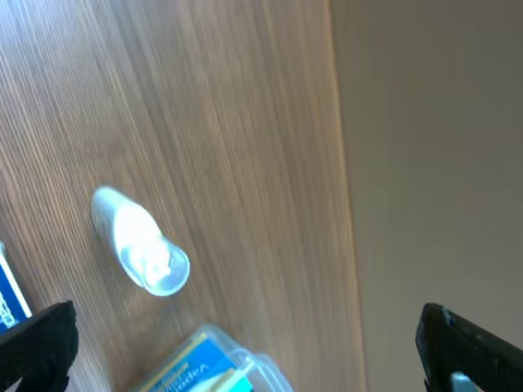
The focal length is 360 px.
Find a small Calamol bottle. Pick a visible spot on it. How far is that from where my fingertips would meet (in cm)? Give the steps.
Where the fingertips would meet: pixel (245, 322), depth ≈ 9.5 cm
Small Calamol bottle: pixel (155, 261), depth ≈ 21.2 cm
Forward = object depth − fingertip depth = 21.2 − 9.5 = 11.7 cm
Right of the fingertips ≈ -5.5 cm
Down from the fingertips ≈ 0.5 cm
Total distance = √(forward² + right² + down²) = √(11.7² + (-5.5)² + 0.5²) = 12.9 cm
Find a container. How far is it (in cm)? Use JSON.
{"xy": [213, 365], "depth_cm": 33.8}
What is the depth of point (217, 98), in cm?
36.4
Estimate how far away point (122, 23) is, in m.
0.303
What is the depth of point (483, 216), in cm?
36.3
